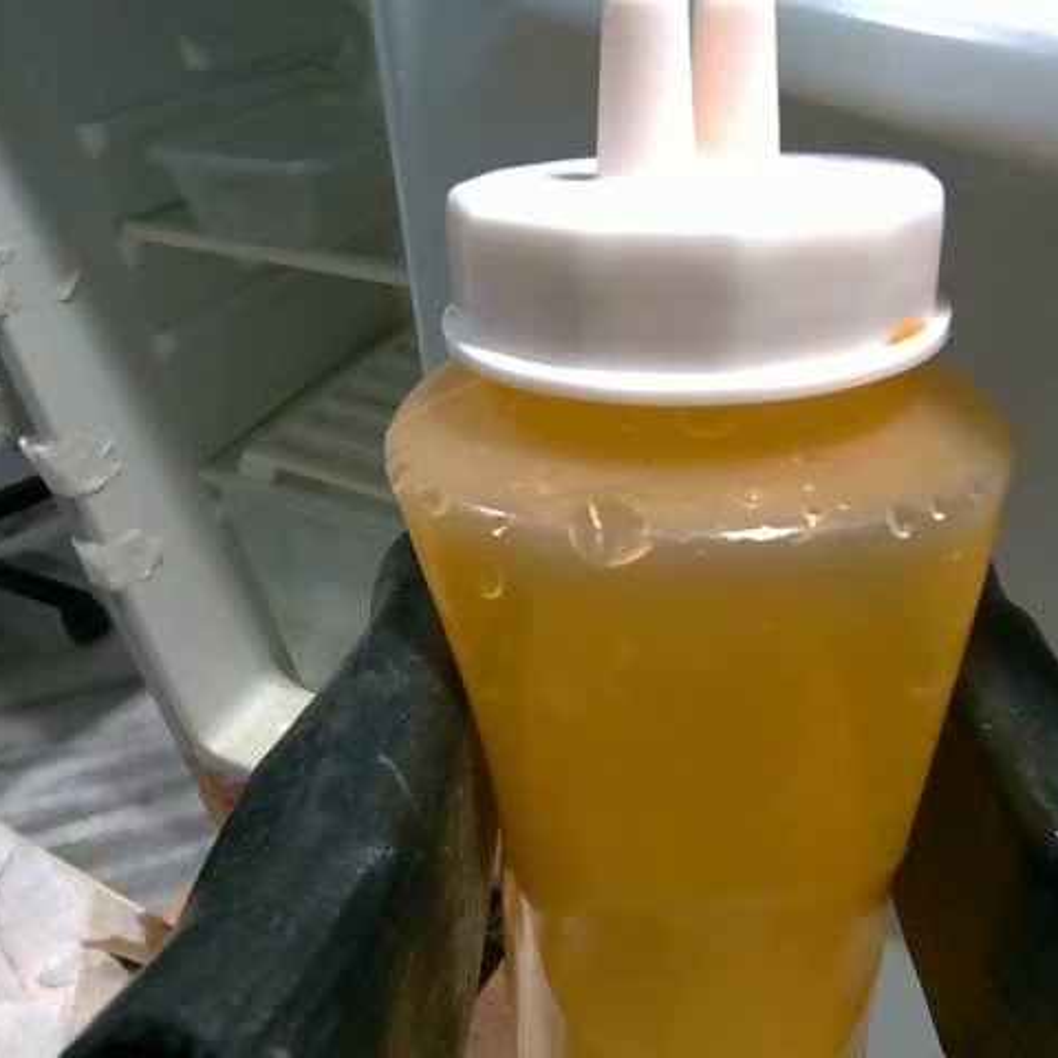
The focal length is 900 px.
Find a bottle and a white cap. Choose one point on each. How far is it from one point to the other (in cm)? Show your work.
Bottle: pixel (697, 486), depth: about 5.6 cm
White cap: pixel (662, 270), depth: about 5.4 cm
Gap across the image: about 1.3 cm
Depth gap = 5.6 - 5.4 = 0.2 cm
Total distance = sqrt(gap across the image^2 + depth gap^2) = sqrt(1.3^2 + 0.2^2) = 1.3 cm
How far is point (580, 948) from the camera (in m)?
0.074
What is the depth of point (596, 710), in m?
0.060
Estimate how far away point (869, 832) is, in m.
0.066
